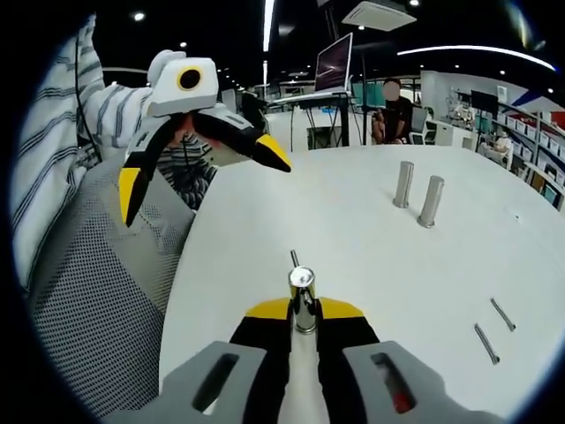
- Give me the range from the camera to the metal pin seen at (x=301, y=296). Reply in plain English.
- Somewhere near 4 inches.
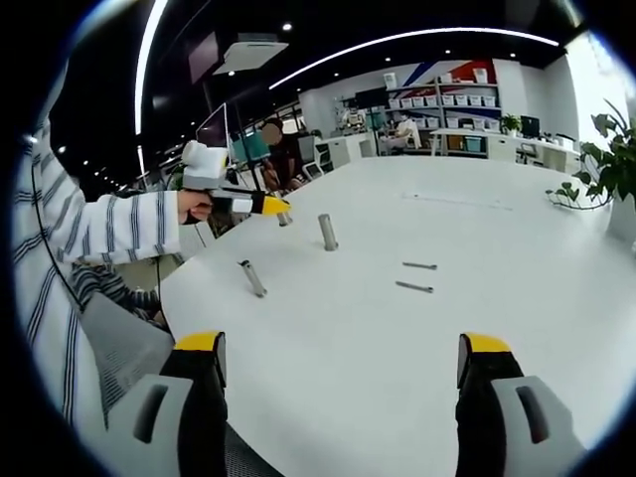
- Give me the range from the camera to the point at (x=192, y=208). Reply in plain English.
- Somewhere near 11 inches.
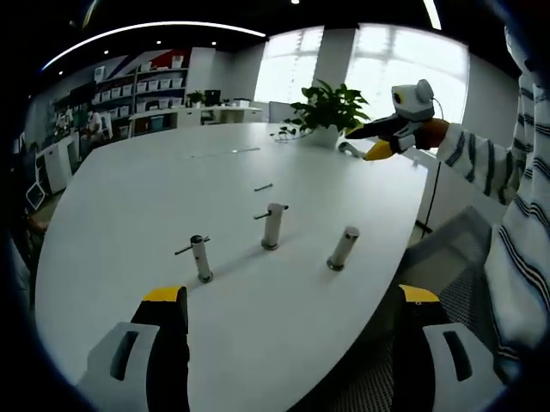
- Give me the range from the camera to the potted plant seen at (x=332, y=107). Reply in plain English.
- Somewhere near 31 inches.
